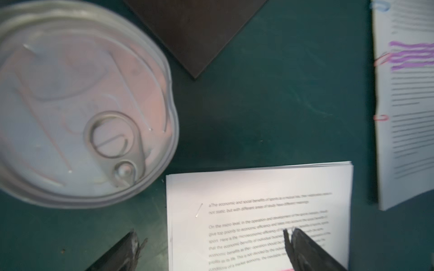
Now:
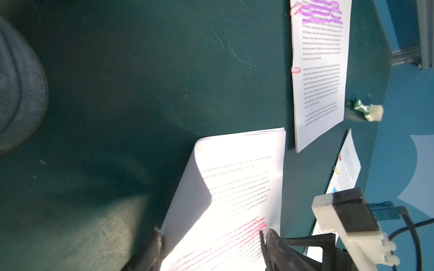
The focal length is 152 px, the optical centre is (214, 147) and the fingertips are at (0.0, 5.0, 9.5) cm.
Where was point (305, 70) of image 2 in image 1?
[396, 117]
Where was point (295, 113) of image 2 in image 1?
[379, 163]
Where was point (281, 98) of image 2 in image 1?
[361, 146]
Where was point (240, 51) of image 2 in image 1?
[316, 103]
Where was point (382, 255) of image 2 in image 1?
out of view
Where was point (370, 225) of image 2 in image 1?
out of view
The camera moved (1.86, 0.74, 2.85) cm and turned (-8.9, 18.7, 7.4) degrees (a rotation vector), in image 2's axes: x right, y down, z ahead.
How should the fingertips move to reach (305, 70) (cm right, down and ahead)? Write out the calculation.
In image 1: (396, 117)
Lens distortion: small, but non-square pixels can throw off triangulation
Estimated depth ~ 22.1 cm
Right of the camera ~ 13.3 cm
Down from the camera ~ -10.5 cm
From the fingertips = (right, down, depth) - fingertips = (13.3, -10.5, 22.1) - (0.0, 5.0, 9.5) = (13.3, -15.5, 12.6) cm
Would the fingertips close on that exact spot? no
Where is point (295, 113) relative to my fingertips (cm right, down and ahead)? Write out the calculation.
In image 1: (379, 163)
Lens distortion: small, but non-square pixels can throw off triangulation
Estimated depth ~ 21.7 cm
Right of the camera ~ 11.6 cm
Down from the camera ~ -4.6 cm
From the fingertips = (right, down, depth) - fingertips = (11.6, -4.6, 21.7) - (0.0, 5.0, 9.5) = (11.6, -9.6, 12.2) cm
Would the fingertips close on that exact spot? no
